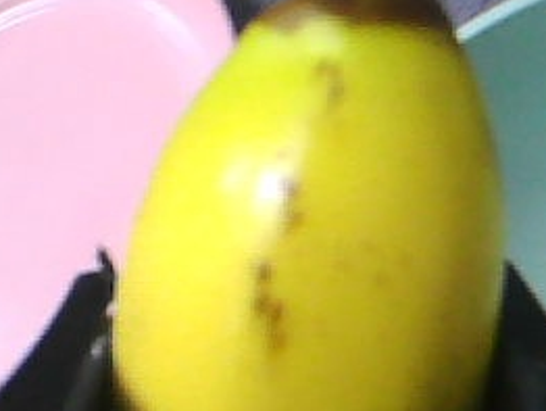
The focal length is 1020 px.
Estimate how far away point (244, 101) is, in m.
0.09
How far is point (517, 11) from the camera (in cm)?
22.0
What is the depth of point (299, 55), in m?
0.08
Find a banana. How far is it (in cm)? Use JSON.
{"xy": [311, 280], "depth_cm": 7.7}
